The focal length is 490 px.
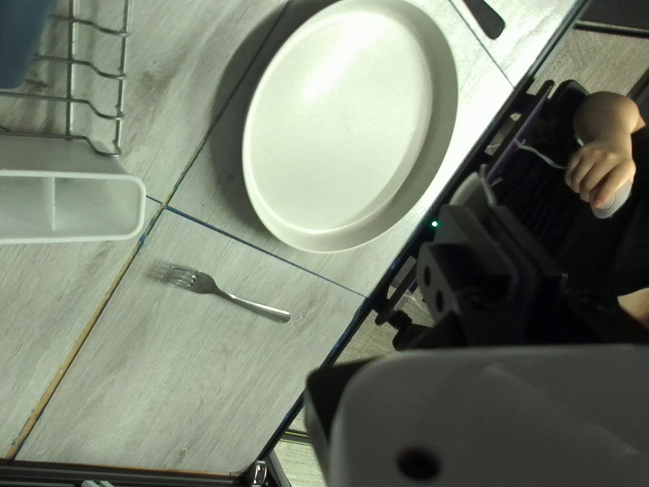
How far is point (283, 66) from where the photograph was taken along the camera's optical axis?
1.387 feet

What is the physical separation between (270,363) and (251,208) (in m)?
0.218

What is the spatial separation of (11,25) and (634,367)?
0.300 m

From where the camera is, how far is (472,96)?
574 mm

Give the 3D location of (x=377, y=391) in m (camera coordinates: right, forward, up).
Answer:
(0.008, 0.077, -0.023)

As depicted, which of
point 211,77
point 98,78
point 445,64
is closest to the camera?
point 98,78

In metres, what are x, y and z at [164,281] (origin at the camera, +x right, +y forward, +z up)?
(-0.155, 0.459, -0.036)

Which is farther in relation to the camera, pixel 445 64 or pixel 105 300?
pixel 445 64

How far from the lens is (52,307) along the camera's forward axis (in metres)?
0.407

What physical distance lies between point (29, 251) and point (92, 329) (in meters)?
0.100

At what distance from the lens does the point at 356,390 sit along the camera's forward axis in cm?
7.7

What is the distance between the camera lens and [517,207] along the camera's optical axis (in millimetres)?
1059

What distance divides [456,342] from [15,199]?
0.294m

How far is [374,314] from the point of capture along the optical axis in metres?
0.660

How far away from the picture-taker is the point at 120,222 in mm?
317

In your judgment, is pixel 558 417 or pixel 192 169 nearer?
pixel 558 417

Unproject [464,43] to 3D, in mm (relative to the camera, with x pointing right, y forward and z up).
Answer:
(147, 532, 212)

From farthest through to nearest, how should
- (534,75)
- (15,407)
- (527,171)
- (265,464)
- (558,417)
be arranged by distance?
(527,171) → (265,464) → (534,75) → (15,407) → (558,417)

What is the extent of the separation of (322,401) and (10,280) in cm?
38.0

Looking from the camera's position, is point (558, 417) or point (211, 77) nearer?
point (558, 417)

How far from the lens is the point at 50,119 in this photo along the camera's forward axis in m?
0.342

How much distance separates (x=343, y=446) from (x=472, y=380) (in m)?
0.023

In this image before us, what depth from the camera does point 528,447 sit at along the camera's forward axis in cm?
6.9
